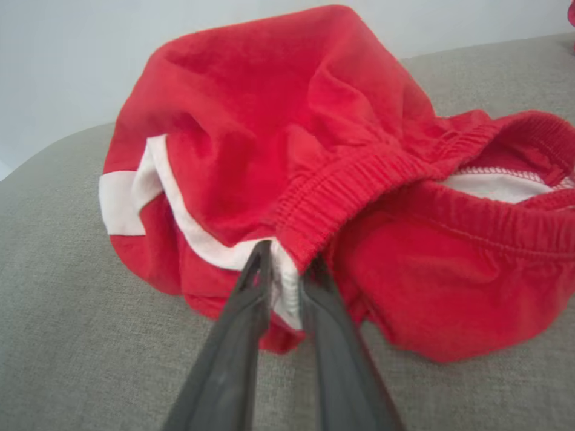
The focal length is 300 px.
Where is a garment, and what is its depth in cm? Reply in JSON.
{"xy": [368, 157], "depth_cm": 9.8}
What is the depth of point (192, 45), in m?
0.130
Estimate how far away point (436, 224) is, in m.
0.108
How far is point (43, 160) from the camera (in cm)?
42.0
